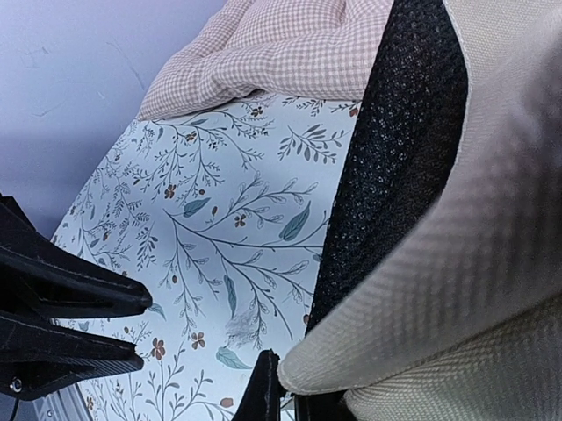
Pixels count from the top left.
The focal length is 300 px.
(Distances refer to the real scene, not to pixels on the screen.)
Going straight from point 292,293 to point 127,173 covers 0.300m.
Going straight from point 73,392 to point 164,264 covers 0.207m.
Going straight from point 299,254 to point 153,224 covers 0.172m.
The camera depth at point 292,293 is 0.198m.
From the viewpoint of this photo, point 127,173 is 0.373m away.
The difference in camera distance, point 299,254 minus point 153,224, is -0.087m.
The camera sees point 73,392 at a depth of 0.240m.
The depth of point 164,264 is 0.263m.
